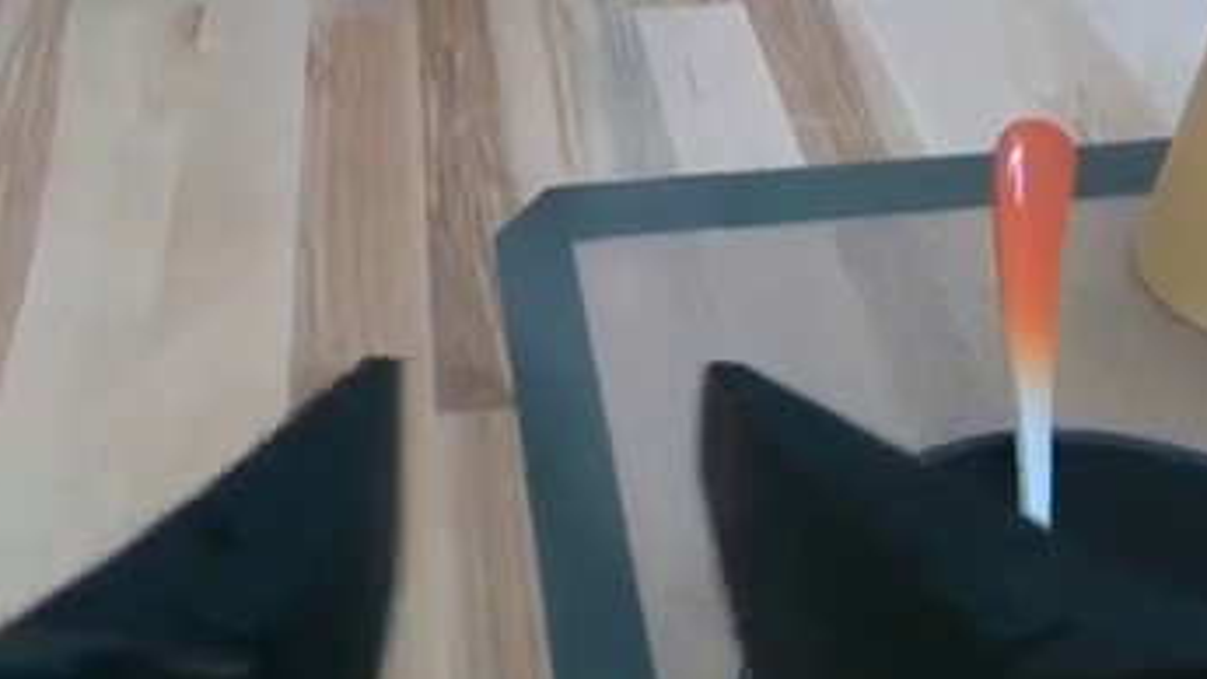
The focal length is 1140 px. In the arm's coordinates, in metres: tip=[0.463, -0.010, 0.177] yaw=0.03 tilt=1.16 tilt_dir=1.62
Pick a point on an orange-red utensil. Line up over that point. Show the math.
Orange-red utensil: at (1033, 292)
Going straight down, the gripper lands: below the picture
Error right in the picture ~ 0.105 m
Error up in the picture ~ 0.087 m
Picture right, in the arm's axes = (cos(yaw), sin(yaw)) = (cos(0.03), sin(0.03)) = (1.000, 0.030)
Picture up, in the arm's axes = (-sin(yaw), cos(yaw)) = (-0.030, 1.000)
Move = error right * picture right + error up * picture up = 0.105 * (1.000, 0.030) + 0.087 * (-0.030, 1.000) = (0.102, 0.090) m
Goal = tip + move = (0.463, -0.010) + (0.102, 0.090) = (0.565, 0.080) m
Distance to move = sqrt(0.102**2 + 0.090**2) = 0.136 m
Lined up to begin with (within 0.02 m)? 0.136 >= 0.02, so no
